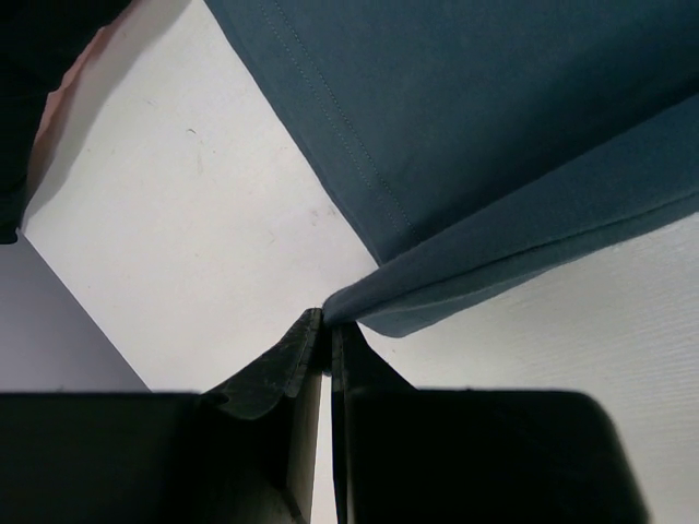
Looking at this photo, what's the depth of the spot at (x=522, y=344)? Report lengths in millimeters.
Around 195 millimeters.

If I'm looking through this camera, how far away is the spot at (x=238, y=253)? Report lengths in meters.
0.240 meters.

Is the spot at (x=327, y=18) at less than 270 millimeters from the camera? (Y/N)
Y

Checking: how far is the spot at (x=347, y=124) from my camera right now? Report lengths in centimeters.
It's about 18.1 centimeters away.

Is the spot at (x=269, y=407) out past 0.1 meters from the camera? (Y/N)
N

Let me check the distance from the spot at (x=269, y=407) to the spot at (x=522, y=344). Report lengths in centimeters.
About 15.8 centimeters.

